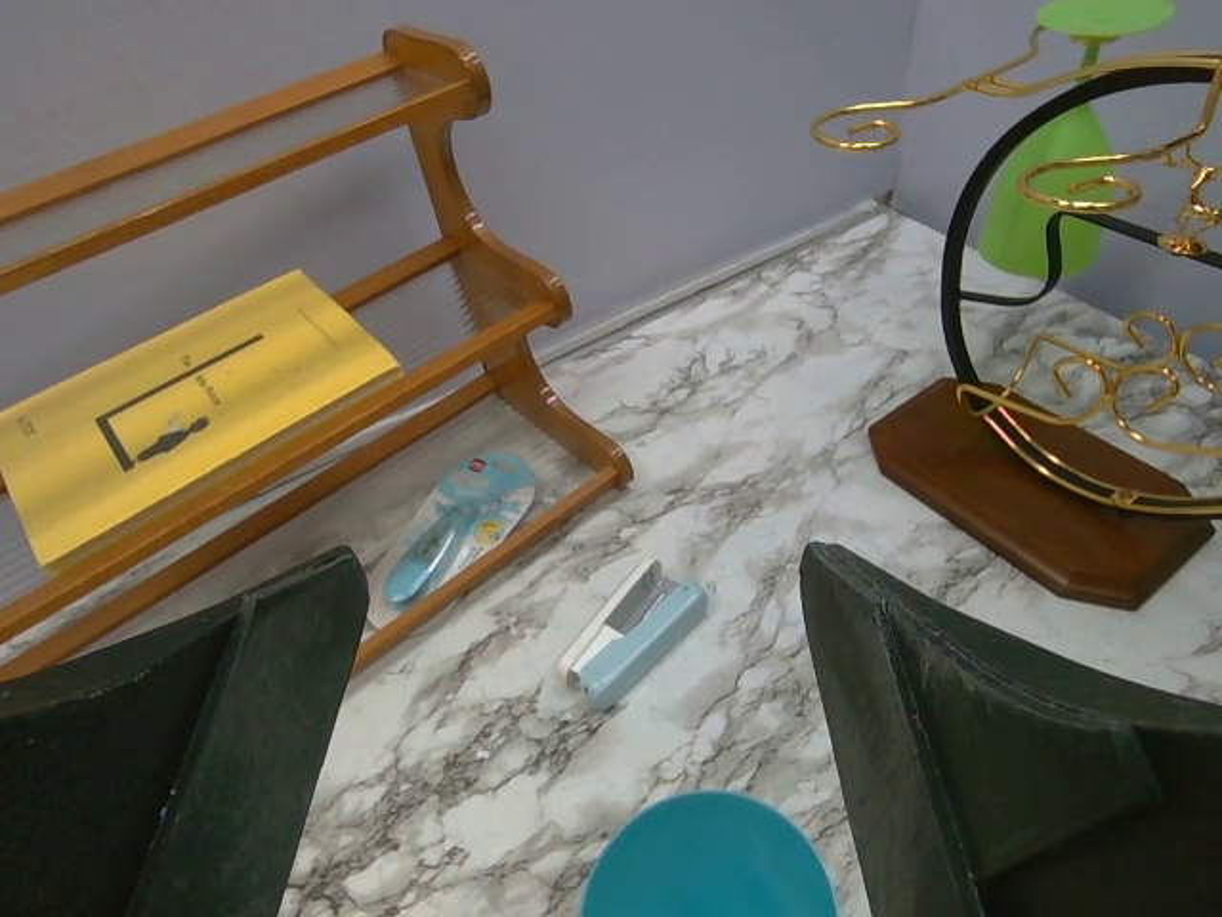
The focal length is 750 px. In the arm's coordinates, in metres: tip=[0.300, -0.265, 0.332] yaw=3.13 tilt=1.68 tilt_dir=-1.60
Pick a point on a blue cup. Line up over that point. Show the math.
Blue cup: at (711, 851)
Going straight down, the gripper lands at: (652, 853)
Offset right in the image: about 0.021 m
Offset up in the image: about 0.004 m
Image right, in the arm's axes = (cos(yaw), sin(yaw)) = (cos(3.13), sin(3.13)) = (-1.000, 0.012)
Image up, in the arm's axes = (-sin(yaw), cos(yaw)) = (-0.012, -1.000)
Move = offset right * image right + offset up * image up = 0.021 * (-1.000, 0.012) + 0.004 * (-0.012, -1.000) = (-0.021, -0.004) m
New position = tip + move = (0.300, -0.265) + (-0.021, -0.004) = (0.279, -0.269) m
Length of the move = sqrt((-0.021)^2 + (-0.004)^2) = 0.021 m
Lined up before moving (within 0.02 m)? 0.021 >= 0.02, so no
